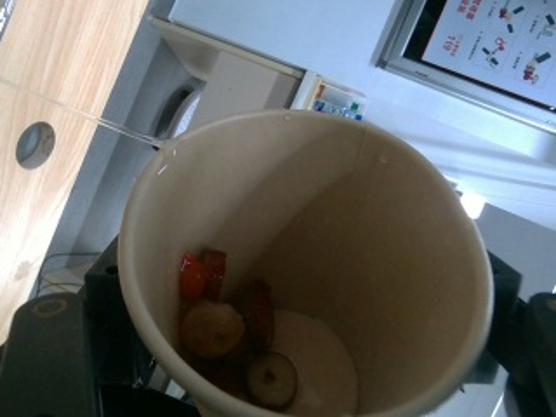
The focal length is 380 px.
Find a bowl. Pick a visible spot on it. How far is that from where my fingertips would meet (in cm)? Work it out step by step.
Where the fingertips would meet: pixel (280, 230), depth ≈ 11.2 cm
Bowl: pixel (294, 188), depth ≈ 11.4 cm
Forward = object depth − fingertip depth = 11.4 − 11.2 = 0.2 cm
Right of the fingertips ≈ 0.4 cm
Down from the fingertips ≈ -1.3 cm
Total distance = √(forward² + right² + down²) = √(0.2² + 0.4² + (-1.3)²) = 1.4 cm
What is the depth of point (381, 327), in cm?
10.4
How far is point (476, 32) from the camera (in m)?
1.33
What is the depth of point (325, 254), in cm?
12.7
